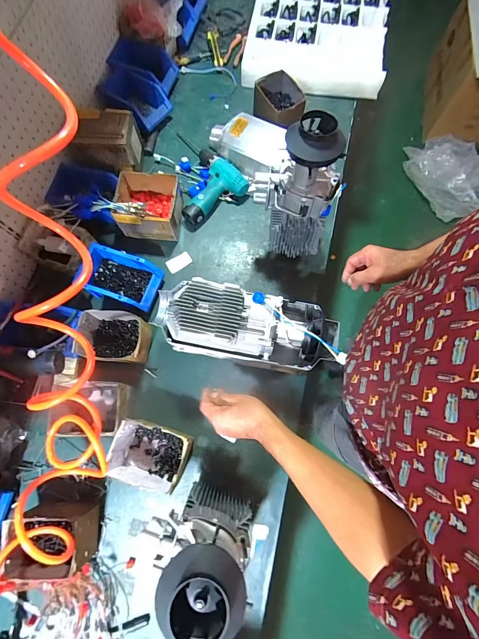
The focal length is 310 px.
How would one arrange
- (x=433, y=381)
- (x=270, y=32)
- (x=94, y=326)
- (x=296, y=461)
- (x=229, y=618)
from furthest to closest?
(x=270, y=32)
(x=94, y=326)
(x=296, y=461)
(x=229, y=618)
(x=433, y=381)

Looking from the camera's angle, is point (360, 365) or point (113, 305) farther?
point (113, 305)

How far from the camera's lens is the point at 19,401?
2.310ft

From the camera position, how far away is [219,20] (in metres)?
1.064

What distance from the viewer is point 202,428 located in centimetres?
72.4

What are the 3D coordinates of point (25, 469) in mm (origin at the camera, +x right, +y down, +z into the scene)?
(-476, 334, 684)

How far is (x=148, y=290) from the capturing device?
76.7 centimetres

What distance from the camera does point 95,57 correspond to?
2.781 ft

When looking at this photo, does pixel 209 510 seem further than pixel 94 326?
No

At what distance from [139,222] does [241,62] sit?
26.60 inches

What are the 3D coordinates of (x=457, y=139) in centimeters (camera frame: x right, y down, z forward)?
(122.7, -101.5, 172.9)

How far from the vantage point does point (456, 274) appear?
258 millimetres

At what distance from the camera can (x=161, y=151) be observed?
92.2cm

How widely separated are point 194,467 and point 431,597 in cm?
52.8

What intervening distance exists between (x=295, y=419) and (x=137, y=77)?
3.522 ft

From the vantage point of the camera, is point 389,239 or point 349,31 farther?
point 389,239

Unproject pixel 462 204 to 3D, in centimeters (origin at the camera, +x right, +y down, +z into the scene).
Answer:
(118.4, -61.0, 162.7)

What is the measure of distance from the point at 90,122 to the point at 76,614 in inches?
43.24

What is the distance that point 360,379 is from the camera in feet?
1.315

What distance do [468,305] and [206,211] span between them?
0.718m

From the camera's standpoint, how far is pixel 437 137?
5.745ft

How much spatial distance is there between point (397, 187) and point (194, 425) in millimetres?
1711

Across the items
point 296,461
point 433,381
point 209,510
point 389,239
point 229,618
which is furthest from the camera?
point 389,239
